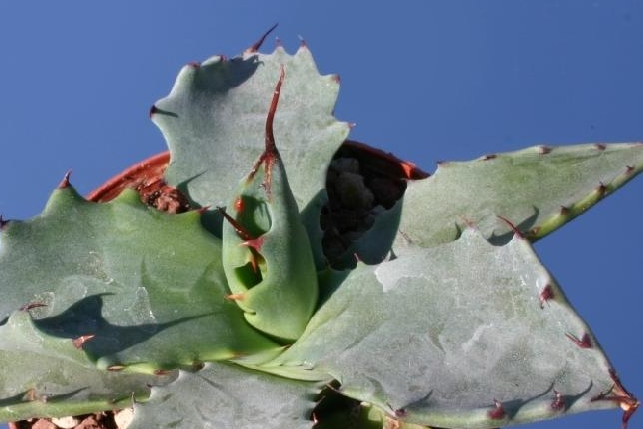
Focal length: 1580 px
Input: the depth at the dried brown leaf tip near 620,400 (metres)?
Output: 0.261 m.
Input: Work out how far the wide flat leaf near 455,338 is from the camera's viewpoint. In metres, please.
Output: Its depth is about 0.284 m.
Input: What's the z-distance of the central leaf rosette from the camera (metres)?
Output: Around 0.288 m.
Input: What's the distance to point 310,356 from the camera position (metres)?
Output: That's 0.297 m.
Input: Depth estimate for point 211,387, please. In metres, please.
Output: The camera is 0.301 m from point 211,387.
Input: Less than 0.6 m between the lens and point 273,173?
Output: yes
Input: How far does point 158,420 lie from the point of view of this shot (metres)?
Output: Its depth is about 0.296 m.
